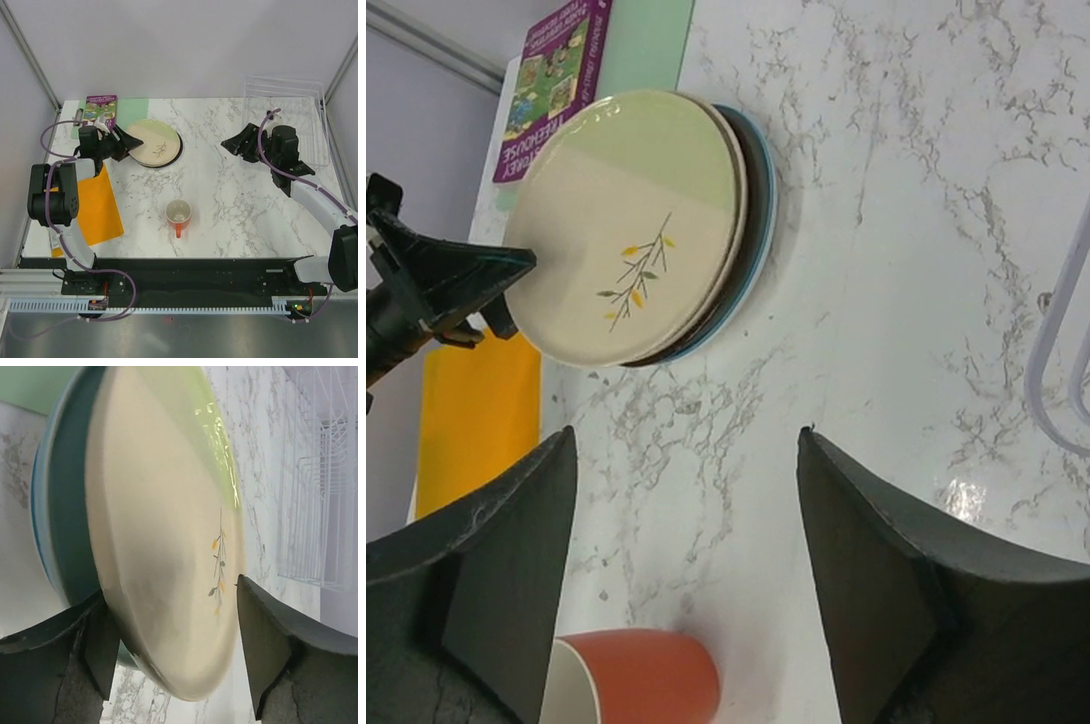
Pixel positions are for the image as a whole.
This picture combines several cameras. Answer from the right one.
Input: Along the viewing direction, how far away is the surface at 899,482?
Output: The camera is 31.9 cm from the surface at 899,482.
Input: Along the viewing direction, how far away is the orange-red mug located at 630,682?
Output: The camera is 31.4 cm from the orange-red mug located at 630,682.
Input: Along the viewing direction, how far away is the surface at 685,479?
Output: The camera is 42.2 cm from the surface at 685,479.
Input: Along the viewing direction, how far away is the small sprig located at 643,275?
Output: The camera is 42.3 cm from the small sprig located at 643,275.
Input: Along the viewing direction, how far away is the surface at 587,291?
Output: The camera is 44.5 cm from the surface at 587,291.
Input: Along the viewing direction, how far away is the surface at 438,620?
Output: The camera is 6.7 cm from the surface at 438,620.
